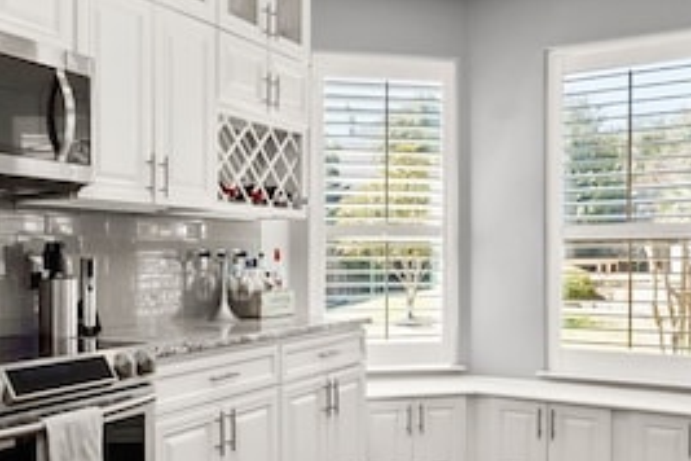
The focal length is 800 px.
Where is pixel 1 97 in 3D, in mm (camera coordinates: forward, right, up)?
(2357, -1037, 397)

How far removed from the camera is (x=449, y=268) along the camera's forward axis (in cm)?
486

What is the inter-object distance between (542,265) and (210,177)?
2250 millimetres

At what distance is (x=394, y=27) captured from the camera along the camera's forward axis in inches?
191

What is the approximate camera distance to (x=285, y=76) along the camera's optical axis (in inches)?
152

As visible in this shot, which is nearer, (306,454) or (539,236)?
(306,454)

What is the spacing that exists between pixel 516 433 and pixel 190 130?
2.46 meters

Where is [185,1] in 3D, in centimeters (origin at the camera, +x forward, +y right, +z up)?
(321, -65, 91)

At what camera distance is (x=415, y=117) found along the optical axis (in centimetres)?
485

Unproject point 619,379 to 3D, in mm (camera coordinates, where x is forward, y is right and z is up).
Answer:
(4506, 1503, -832)

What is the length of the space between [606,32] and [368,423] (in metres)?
2.53

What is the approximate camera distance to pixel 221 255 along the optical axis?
400cm

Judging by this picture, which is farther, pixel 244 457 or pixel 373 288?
pixel 373 288

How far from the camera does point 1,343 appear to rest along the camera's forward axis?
8.49ft

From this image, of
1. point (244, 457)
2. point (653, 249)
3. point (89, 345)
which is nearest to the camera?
point (89, 345)

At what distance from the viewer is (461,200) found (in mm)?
4924

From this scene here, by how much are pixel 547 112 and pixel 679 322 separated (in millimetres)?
1372

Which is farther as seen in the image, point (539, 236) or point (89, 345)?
point (539, 236)

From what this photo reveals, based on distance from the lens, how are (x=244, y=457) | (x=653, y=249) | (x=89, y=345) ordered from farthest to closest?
(x=653, y=249) > (x=244, y=457) > (x=89, y=345)

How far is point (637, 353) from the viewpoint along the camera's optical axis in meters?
4.49

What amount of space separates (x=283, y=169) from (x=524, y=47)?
1.78 meters

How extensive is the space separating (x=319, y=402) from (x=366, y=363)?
2.35ft

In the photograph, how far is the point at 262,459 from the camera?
3.19m
